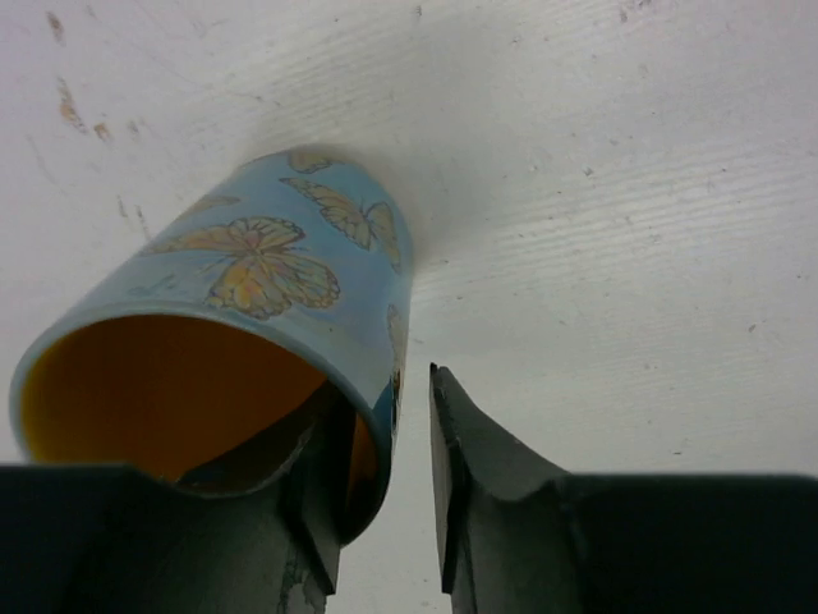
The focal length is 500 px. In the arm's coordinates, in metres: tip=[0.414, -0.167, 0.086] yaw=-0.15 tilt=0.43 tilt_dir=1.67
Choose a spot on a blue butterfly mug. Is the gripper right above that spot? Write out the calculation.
Blue butterfly mug: at (269, 297)
Spot straight below the gripper: (389, 393)
Error right in the image ~ -0.017 m
Error up in the image ~ 0.046 m
Image right, in the arm's axes = (cos(yaw), sin(yaw)) = (cos(-0.15), sin(-0.15)) = (0.989, -0.149)
Image up, in the arm's axes = (-sin(yaw), cos(yaw)) = (0.149, 0.989)
Move = error right * image right + error up * image up = -0.017 * (0.989, -0.149) + 0.046 * (0.149, 0.989) = (-0.010, 0.048) m
New position = tip + move = (0.414, -0.167) + (-0.010, 0.048) = (0.404, -0.119) m
Length of the move = sqrt((-0.010)**2 + 0.048**2) = 0.049 m
Lined up (within 0.02 m)? 0.049 >= 0.02, so no
